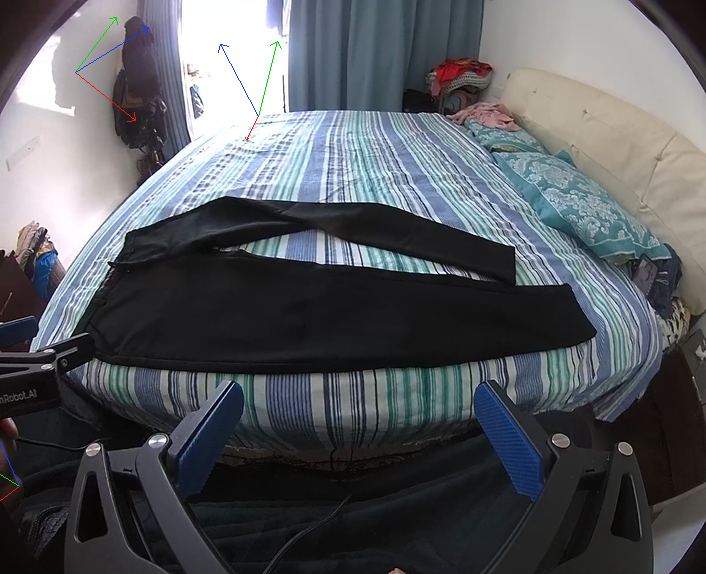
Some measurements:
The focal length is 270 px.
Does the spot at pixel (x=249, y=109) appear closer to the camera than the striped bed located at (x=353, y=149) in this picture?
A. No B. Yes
A.
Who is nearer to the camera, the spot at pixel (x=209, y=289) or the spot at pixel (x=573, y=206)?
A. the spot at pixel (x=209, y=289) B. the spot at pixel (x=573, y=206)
A.
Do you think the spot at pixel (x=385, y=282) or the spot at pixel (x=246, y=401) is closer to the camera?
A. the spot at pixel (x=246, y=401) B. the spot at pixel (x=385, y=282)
A.
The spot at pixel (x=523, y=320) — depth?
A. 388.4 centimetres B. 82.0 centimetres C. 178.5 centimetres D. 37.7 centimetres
D.
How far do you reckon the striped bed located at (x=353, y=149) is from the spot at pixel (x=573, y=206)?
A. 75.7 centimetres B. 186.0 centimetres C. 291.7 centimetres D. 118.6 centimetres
A.
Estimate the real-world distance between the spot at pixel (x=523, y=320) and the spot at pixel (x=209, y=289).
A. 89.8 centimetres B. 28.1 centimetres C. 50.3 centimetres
C.
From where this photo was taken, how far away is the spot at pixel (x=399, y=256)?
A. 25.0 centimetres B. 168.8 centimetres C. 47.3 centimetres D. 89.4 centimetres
C.
